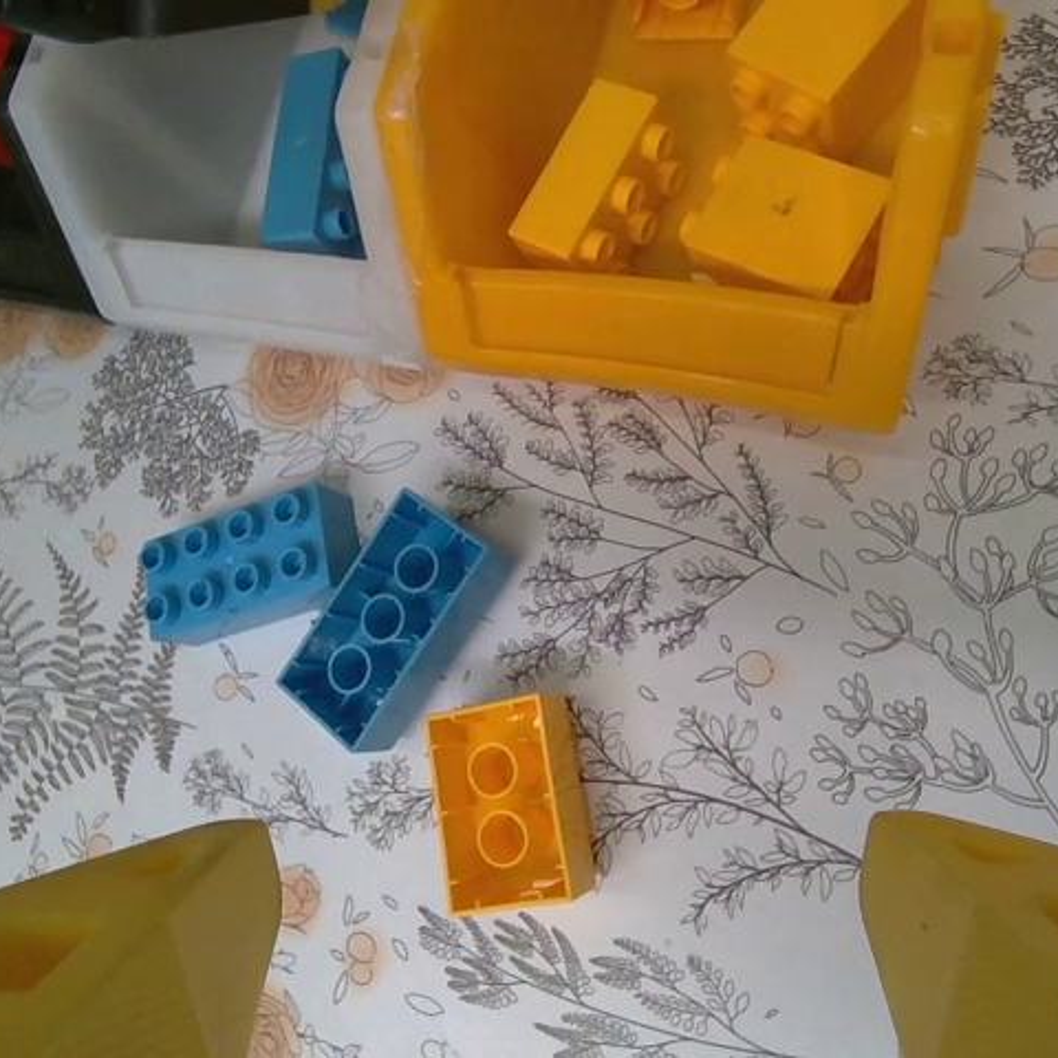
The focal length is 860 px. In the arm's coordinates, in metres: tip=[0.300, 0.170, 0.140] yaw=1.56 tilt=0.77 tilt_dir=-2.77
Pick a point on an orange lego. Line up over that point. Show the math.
Orange lego: pixel (516, 838)
Going straight down, the gripper lands at: (743, 801)
Offset right in the image ≈ -0.051 m
Offset up in the image ≈ -0.008 m
Image right, in the arm's axes = (cos(yaw), sin(yaw)) = (cos(1.56), sin(1.56)) = (0.011, 1.000)
Image up, in the arm's axes = (-sin(yaw), cos(yaw)) = (-1.000, 0.011)
Move = offset right × image right + offset up × image up = -0.051 × (0.011, 1.000) + (-0.008) × (-1.000, 0.011) = (0.007, -0.051) m
Target = tip + move = (0.300, 0.170) + (0.007, -0.051) = (0.307, 0.119) m
Distance to move = √(0.007² + (-0.051)²) = 0.051 m
Lined up before moving (within 0.02 m)? 0.051 ≥ 0.02, so no
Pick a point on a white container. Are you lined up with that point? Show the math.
White container: pixel (148, 133)
Going straight down, the gripper lands at: (743, 801)
Offset right in the image ≈ -0.158 m
Offset up in the image ≈ 0.197 m
Image right, in the arm's axes = (cos(yaw), sin(yaw)) = (cos(1.56), sin(1.56)) = (0.011, 1.000)
Image up, in the arm's axes = (-sin(yaw), cos(yaw)) = (-1.000, 0.011)
Move = offset right × image right + offset up × image up = -0.158 × (0.011, 1.000) + 0.197 × (-1.000, 0.011) = (-0.199, -0.156) m
Target = tip + move = (0.300, 0.170) + (-0.199, -0.156) = (0.101, 0.014) m
Distance to move = √((-0.199)² + (-0.156)²) = 0.253 m
Lined up (within 0.02 m)? 0.253 ≥ 0.02, so no
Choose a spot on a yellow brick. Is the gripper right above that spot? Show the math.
Yellow brick: pixel (585, 219)
Going straight down, the gripper lands at: (743, 801)
Offset right in the image ≈ -0.024 m
Offset up in the image ≈ 0.142 m
Image right, in the arm's axes = (cos(yaw), sin(yaw)) = (cos(1.56), sin(1.56)) = (0.011, 1.000)
Image up, in the arm's axes = (-sin(yaw), cos(yaw)) = (-1.000, 0.011)
Move = offset right × image right + offset up × image up = -0.024 × (0.011, 1.000) + 0.142 × (-1.000, 0.011) = (-0.142, -0.022) m
Target = tip + move = (0.300, 0.170) + (-0.142, -0.022) = (0.158, 0.148) m
Distance to move = √((-0.142)² + (-0.022)²) = 0.144 m
Lined up (within 0.02 m)? 0.144 ≥ 0.02, so no
